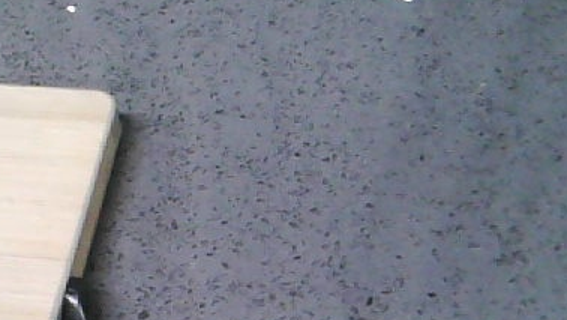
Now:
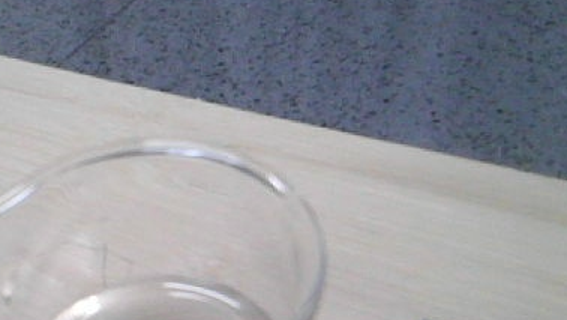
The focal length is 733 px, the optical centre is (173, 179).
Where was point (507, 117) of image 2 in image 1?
[31, 37]
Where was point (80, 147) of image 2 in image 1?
out of view
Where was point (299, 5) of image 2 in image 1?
out of view
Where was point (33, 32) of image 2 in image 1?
out of view
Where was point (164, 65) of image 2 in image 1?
out of view
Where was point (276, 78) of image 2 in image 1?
out of view
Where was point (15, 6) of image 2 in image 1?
out of view
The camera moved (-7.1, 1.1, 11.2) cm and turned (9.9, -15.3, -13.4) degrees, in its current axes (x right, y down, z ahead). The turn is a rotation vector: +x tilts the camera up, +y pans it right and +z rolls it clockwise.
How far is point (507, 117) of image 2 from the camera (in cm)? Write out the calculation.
In image 1: (31, 37)
Lens distortion: small
Corrected for the turn = (31, 37) rotated by (-9.9, 15.3, 13.4) degrees = (249, 160)
Parallax in x = 249 − 507 = -258 px
Pixels from centre = 249 − 173 = 76 px
Depth = (focal length × move right − pixels from centre × move ahead) ÷ parallax = (733 × (-7.1) − 76 × 11.2) ÷ (-258) = (-5204.3 − 851.2) ÷ (-258) = -6055.5 ÷ (-258) = 23.5 cm
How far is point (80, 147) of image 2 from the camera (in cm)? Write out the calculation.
In image 1: out of view, so can't triangulate
Depth ≈ 21.7 cm
